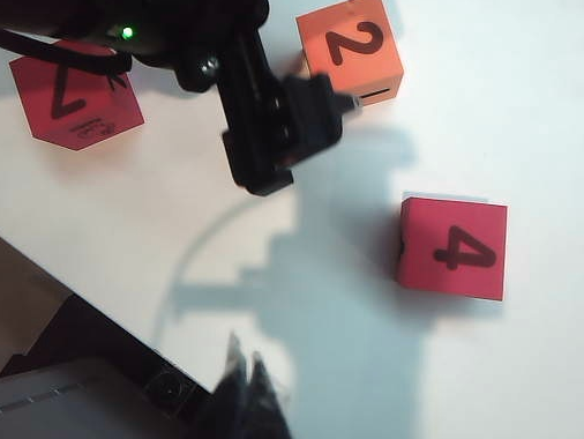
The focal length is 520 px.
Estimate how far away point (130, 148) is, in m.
0.355
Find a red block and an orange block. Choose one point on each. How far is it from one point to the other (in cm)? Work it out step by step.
Red block: pixel (75, 108), depth ≈ 30.9 cm
Orange block: pixel (347, 38), depth ≈ 29.9 cm
Offset in the image plane ≈ 16.3 cm
Depth offset = 30.9 - 29.9 = 1.0 cm
Distance = √(offset in the image plane² + depth offset²) = √(16.3² + 1.0²) = 16.3 cm
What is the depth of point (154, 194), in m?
0.349
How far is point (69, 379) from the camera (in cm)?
79.2
